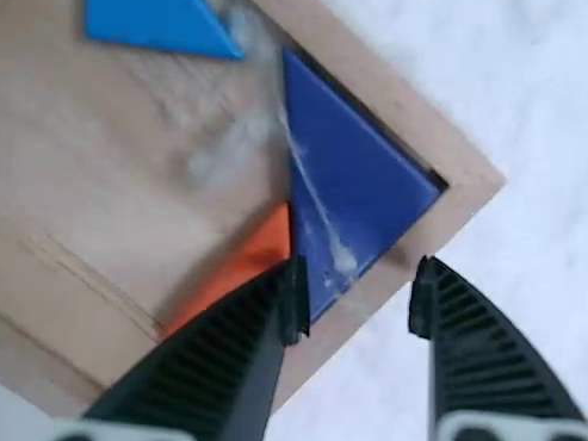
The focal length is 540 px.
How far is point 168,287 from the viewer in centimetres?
14.1

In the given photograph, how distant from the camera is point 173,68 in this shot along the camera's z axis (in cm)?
12.2

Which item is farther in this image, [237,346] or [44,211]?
[44,211]

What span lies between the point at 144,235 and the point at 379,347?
0.068 meters

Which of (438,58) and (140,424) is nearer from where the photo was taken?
(140,424)

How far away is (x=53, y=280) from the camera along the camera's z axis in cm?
14.1

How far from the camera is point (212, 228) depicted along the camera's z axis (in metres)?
0.135

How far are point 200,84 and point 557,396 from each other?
94 mm

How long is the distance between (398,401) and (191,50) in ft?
0.352

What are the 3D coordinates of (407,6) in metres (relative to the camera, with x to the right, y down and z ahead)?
(0.025, -0.048, 0.117)

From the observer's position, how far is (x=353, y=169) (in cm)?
12.3

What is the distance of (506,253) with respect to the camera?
136 millimetres

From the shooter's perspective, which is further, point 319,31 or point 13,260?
point 13,260

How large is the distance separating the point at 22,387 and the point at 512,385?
127 millimetres

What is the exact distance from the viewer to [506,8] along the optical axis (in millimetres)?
116

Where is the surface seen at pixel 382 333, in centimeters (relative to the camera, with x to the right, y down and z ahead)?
(2.4, 3.0, 14.5)

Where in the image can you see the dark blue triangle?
[351,166]

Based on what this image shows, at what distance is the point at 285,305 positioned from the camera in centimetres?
11.5
